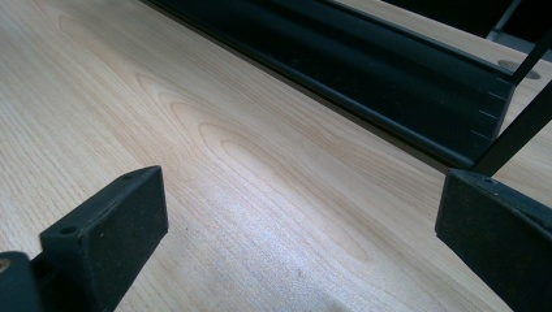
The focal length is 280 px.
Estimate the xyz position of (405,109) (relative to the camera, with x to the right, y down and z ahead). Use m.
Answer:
(0.121, -0.043, 0.263)

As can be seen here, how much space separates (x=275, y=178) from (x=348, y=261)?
0.07 m

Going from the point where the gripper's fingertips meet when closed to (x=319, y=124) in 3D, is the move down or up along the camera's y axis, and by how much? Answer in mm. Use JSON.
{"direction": "up", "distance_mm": 36}

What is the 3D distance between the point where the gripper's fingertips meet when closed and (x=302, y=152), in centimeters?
11.6

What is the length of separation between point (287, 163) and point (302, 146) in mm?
25

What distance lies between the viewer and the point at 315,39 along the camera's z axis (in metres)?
0.35

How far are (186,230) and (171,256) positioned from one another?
1.7cm

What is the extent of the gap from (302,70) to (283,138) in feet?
0.30

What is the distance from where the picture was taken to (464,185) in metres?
0.08

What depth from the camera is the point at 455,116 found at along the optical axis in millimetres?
268

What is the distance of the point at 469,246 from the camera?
0.271 ft

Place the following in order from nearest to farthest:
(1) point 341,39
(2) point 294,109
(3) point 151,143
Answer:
(3) point 151,143, (2) point 294,109, (1) point 341,39

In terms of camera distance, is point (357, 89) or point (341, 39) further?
point (341, 39)

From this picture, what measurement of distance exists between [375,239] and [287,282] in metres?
0.07

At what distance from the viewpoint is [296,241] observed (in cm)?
17.1

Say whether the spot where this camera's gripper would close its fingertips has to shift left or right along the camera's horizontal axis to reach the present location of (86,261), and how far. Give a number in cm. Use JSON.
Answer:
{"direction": "left", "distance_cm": 4.7}

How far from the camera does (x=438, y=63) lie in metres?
0.35

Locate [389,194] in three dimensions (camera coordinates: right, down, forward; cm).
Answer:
(8.5, 2.8, 20.9)

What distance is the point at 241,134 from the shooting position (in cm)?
23.2

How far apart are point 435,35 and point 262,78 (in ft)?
1.04

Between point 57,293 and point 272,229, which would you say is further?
point 272,229

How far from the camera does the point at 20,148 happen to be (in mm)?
188

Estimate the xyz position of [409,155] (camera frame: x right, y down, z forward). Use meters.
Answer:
(0.116, -0.001, 0.245)

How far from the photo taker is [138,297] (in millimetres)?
136

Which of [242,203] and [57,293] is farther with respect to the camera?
[242,203]

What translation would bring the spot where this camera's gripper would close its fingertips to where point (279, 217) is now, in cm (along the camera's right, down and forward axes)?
(-0.7, 3.3, 6.8)

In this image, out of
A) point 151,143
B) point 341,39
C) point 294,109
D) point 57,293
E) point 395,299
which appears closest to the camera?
point 57,293
